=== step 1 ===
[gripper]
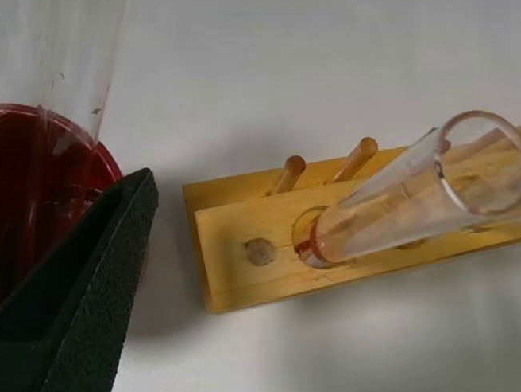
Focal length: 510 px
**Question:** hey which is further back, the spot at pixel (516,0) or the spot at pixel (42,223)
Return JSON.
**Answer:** {"result": "spot at pixel (516,0)"}

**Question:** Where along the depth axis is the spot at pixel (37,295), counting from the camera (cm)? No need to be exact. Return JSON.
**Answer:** {"result_cm": 9}

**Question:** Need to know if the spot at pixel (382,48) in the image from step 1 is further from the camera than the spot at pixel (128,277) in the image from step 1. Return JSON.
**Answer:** {"result": true}

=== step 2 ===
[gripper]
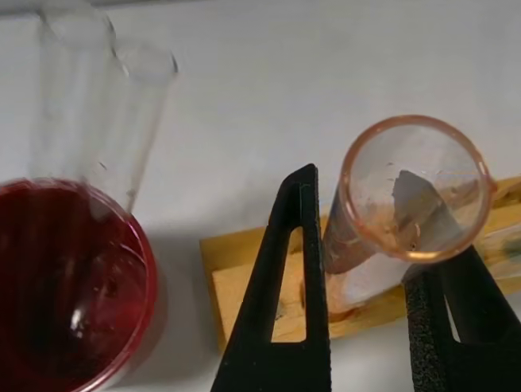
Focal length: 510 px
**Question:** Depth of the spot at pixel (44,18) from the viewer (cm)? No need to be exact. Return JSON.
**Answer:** {"result_cm": 32}

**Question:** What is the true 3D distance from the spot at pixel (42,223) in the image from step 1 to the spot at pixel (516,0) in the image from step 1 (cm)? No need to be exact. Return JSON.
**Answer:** {"result_cm": 30}

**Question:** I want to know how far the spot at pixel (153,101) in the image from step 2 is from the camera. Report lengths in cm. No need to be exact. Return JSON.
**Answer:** {"result_cm": 31}

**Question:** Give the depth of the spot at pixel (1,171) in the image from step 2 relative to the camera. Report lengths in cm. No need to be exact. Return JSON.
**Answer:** {"result_cm": 29}

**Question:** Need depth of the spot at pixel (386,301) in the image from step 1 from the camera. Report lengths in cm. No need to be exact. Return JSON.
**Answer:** {"result_cm": 26}

